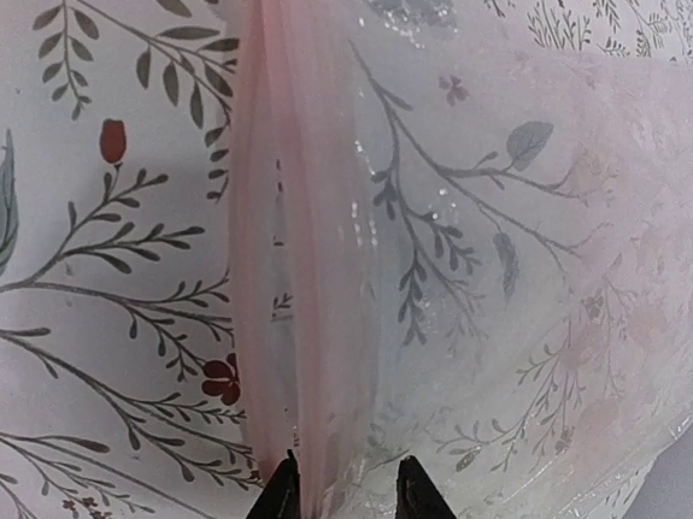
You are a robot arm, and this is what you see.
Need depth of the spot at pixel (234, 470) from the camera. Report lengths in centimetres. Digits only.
10.0
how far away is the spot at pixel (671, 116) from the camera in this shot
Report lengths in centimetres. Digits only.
19.1
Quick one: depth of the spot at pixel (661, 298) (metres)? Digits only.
0.207
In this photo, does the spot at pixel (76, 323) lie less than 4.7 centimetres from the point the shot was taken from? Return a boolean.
false
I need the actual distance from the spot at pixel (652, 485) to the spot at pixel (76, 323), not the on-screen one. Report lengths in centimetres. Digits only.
51.2
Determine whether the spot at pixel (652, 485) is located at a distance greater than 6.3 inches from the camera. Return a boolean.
true
